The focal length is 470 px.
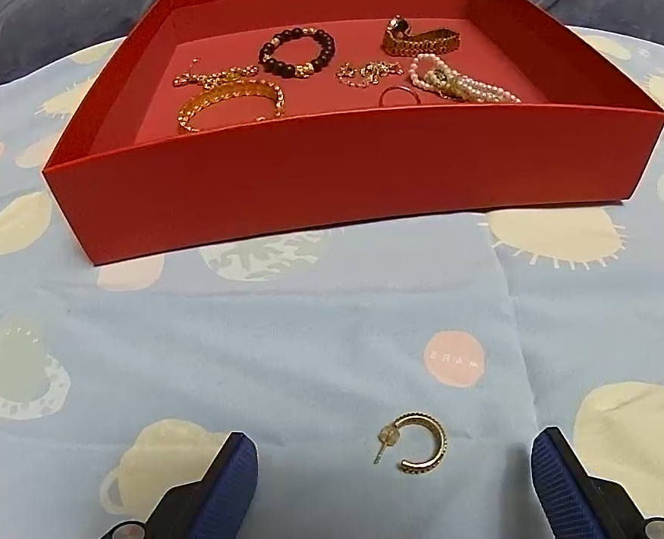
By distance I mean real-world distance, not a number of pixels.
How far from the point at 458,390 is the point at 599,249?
0.303 feet

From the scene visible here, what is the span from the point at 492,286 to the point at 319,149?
0.252ft

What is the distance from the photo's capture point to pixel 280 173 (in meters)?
0.159

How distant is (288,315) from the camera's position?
15.6cm

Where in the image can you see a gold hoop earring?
[419, 445]

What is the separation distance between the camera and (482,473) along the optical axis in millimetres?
116

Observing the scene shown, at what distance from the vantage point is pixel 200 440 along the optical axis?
0.128 metres

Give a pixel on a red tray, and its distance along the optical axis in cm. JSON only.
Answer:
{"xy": [349, 183], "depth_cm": 16.7}

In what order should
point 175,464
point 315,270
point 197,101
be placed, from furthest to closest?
1. point 197,101
2. point 315,270
3. point 175,464

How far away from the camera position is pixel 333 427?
0.424 feet

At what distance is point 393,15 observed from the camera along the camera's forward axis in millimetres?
334

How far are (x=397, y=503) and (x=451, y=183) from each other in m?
0.115

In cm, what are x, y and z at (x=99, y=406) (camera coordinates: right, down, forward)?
(-7.7, 4.2, 13.6)

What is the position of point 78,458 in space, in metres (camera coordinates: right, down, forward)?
(-0.082, 0.056, 0.124)

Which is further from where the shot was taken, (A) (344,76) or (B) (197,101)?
(A) (344,76)

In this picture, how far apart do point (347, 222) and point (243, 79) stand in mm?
151

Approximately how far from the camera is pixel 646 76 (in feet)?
0.982

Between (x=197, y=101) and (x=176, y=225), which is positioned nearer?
(x=176, y=225)

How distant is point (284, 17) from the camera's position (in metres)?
0.328
